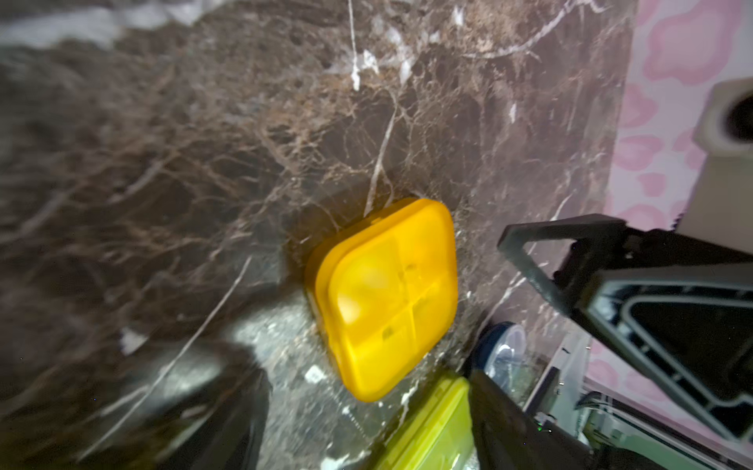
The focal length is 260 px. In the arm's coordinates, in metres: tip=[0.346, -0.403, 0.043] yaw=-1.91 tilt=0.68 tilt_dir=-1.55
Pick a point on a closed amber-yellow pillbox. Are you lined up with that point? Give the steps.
Closed amber-yellow pillbox: at (386, 297)
Where the gripper would land if lowered straight down: (354, 368)
Offset right in the image ~ 0.017 m
Offset up in the image ~ 0.024 m
Image right, in the arm's axes = (cos(yaw), sin(yaw)) = (cos(-1.91), sin(-1.91)) = (-0.333, -0.943)
Image up, in the arm's axes = (-sin(yaw), cos(yaw)) = (0.943, -0.333)
Move = offset right * image right + offset up * image up = 0.017 * (-0.333, -0.943) + 0.024 * (0.943, -0.333) = (0.017, -0.024) m
Goal = tip + move = (0.346, -0.403) + (0.017, -0.024) = (0.363, -0.427) m
Distance to move = sqrt(0.017**2 + (-0.024)**2) = 0.029 m
Lined up (within 0.02 m)? 0.029 >= 0.02, so no
